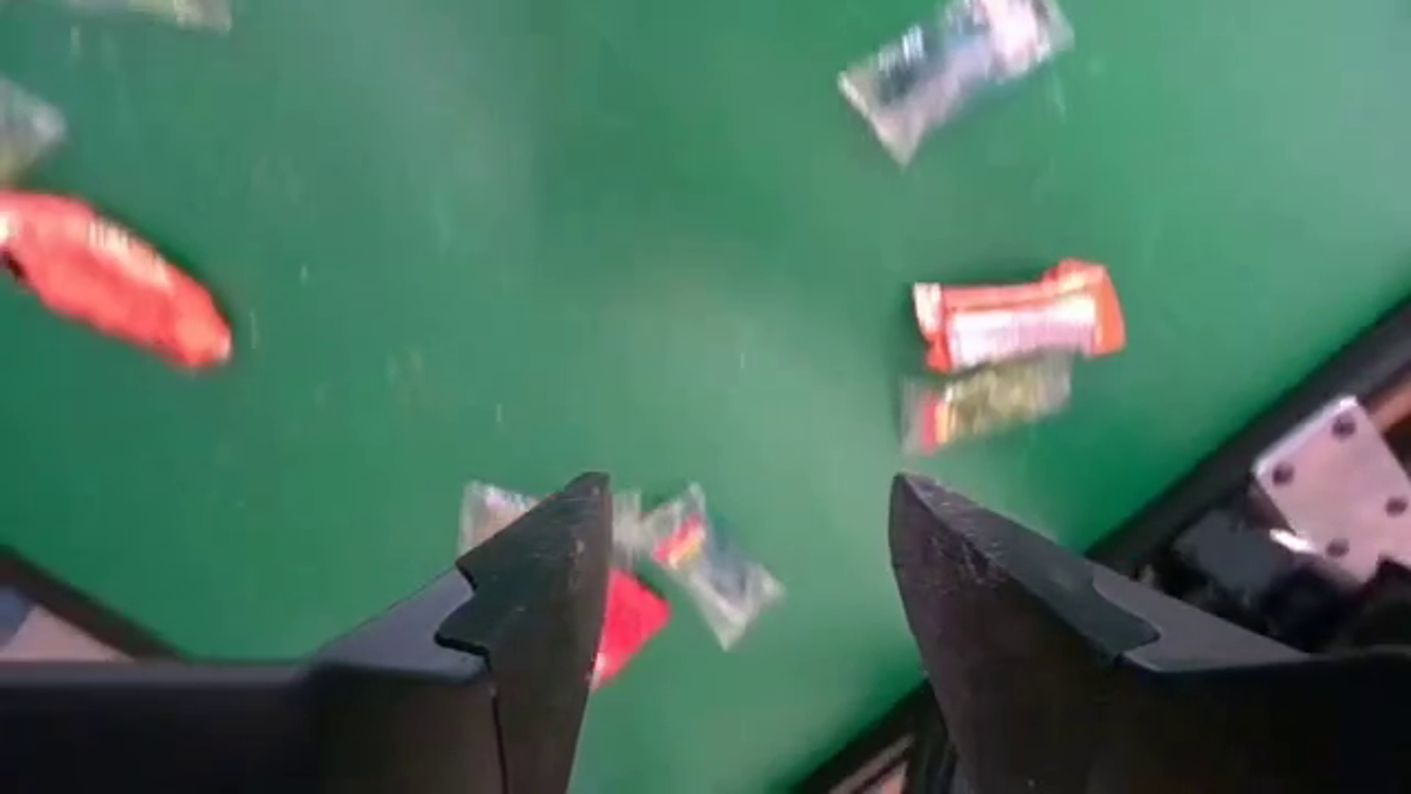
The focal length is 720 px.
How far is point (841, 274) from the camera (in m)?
0.282
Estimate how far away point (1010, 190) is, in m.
0.276
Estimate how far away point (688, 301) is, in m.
0.281
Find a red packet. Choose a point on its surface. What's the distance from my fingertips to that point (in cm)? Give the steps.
Where the fingertips would meet: pixel (770, 515), depth ~ 10.9 cm
Red packet: pixel (91, 267), depth ~ 24.6 cm
Ahead = object depth - fingertip depth = 24.6 - 10.9 = 13.7 cm
Right of the fingertips ~ -22.2 cm
Down from the fingertips ~ -6.2 cm
Straight-line distance = sqrt(ahead**2 + right**2 + down**2) = sqrt(13.7**2 + (-22.2)**2 + (-6.2)**2) = 26.8 cm
